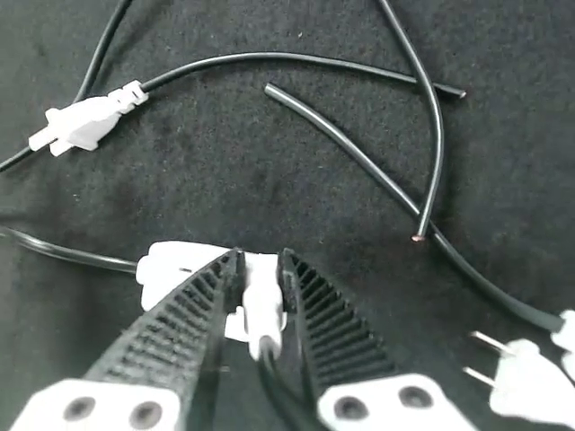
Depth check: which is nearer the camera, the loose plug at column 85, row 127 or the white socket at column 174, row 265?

white socket

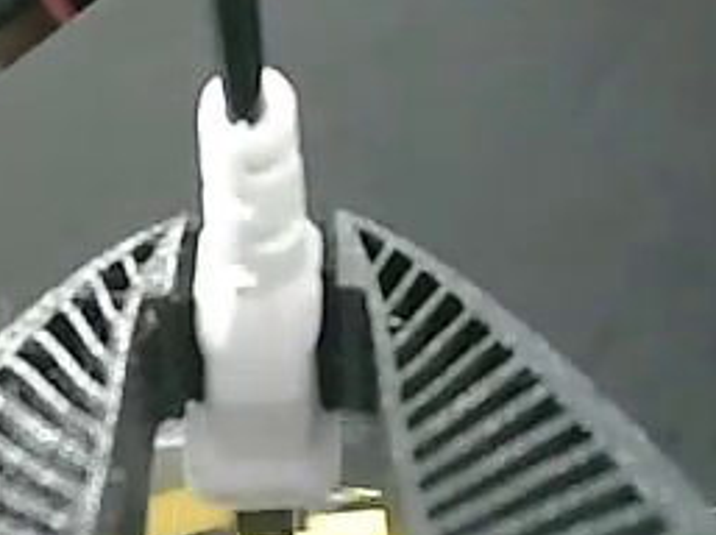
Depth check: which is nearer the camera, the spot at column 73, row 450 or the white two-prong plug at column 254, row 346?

spot at column 73, row 450

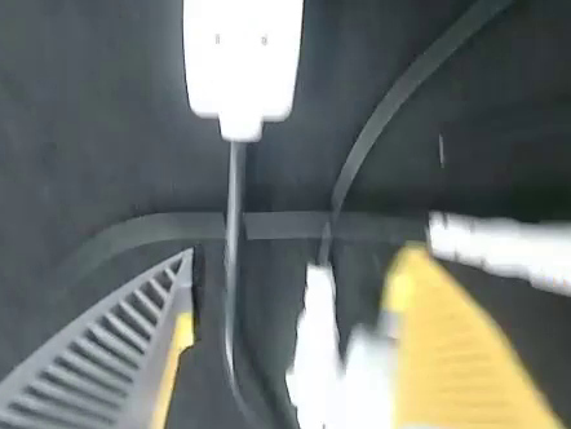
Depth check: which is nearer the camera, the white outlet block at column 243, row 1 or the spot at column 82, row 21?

white outlet block at column 243, row 1

